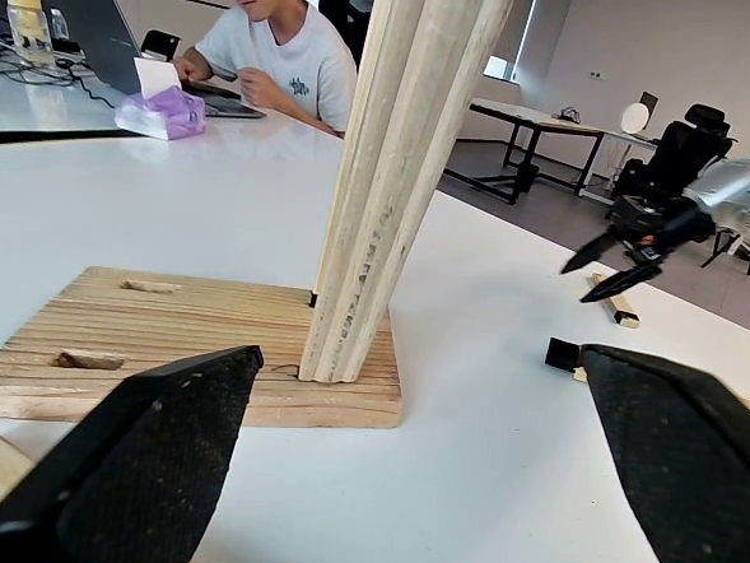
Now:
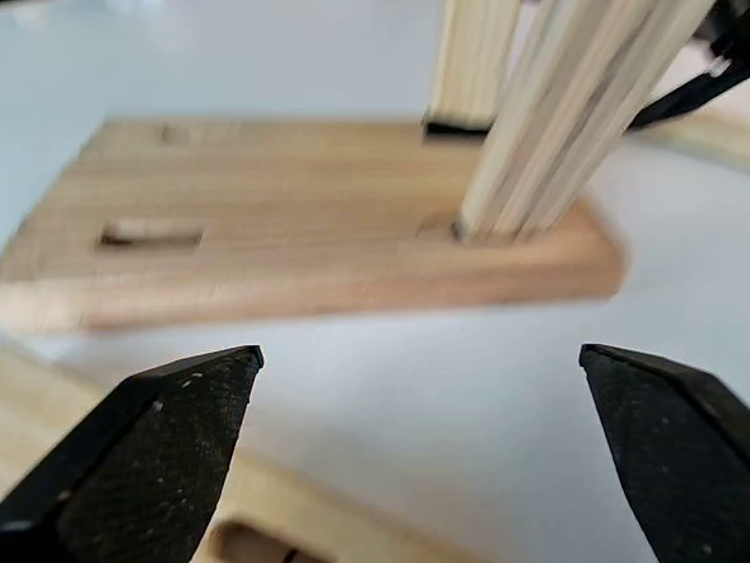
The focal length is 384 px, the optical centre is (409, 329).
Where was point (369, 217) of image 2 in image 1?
hidden
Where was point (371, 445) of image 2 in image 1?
hidden
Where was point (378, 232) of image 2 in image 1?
hidden
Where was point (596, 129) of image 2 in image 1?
[354, 336]
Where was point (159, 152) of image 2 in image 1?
[117, 299]
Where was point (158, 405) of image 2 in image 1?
on the gripper
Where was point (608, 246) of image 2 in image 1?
[391, 394]
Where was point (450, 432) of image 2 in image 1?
[246, 505]
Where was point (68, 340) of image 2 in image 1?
[14, 420]
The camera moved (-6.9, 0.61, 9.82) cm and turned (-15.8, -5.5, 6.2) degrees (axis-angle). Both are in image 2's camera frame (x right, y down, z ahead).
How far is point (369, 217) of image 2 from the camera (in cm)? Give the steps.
Same point in image 1: hidden, so can't triangulate
Depth ≈ 16.2 cm
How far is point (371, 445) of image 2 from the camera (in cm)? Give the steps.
Same point in image 1: hidden, so can't triangulate
Depth ≈ 11.9 cm
